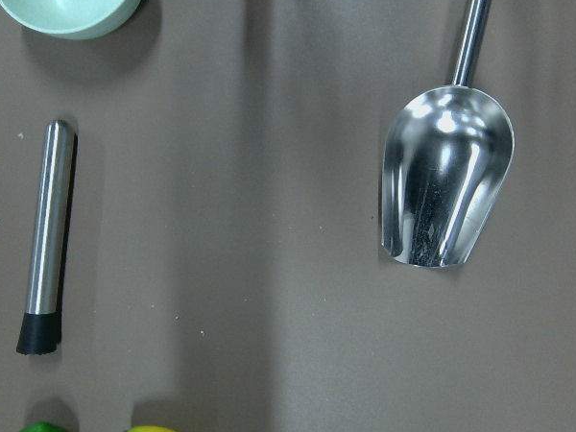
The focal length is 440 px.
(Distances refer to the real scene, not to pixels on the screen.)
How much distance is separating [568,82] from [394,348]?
0.270 meters

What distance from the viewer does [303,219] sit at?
391 mm

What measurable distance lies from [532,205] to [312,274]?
0.637ft

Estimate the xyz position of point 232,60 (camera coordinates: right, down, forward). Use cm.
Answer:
(-5.0, -13.9, 39.8)

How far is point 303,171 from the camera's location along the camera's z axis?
391mm

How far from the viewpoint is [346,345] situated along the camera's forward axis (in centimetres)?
38.6

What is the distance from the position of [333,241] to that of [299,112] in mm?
118

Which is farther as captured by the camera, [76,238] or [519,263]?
[76,238]

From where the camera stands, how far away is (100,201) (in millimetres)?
405

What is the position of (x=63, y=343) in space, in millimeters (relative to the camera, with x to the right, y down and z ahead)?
(-206, 117, 404)

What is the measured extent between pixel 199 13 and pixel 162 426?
1.225 feet

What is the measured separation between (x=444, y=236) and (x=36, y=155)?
37.0 centimetres

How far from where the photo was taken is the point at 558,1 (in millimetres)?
379

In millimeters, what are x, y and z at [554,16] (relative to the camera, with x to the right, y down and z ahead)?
(226, -169, 379)

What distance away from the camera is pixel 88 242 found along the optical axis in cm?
40.5

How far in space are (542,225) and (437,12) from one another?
0.667 ft

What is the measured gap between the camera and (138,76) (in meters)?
0.404

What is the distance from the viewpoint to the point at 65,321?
404 millimetres

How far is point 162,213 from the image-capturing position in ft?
1.312

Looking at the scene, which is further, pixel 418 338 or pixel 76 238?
pixel 76 238
